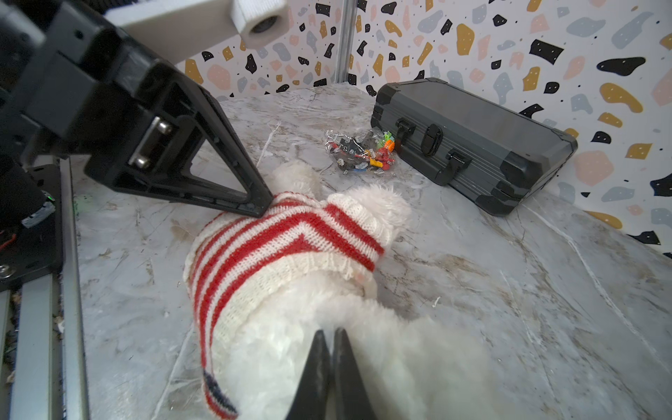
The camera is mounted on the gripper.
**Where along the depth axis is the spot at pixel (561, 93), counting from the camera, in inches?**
17.7 inches.

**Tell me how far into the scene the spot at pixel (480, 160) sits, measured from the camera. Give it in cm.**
37.9 centimetres.

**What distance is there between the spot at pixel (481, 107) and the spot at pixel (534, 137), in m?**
0.117 metres.

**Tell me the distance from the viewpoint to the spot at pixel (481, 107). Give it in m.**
0.477 metres.

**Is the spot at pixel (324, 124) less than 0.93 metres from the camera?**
Yes.

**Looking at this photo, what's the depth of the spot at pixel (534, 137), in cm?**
40.1 centimetres.

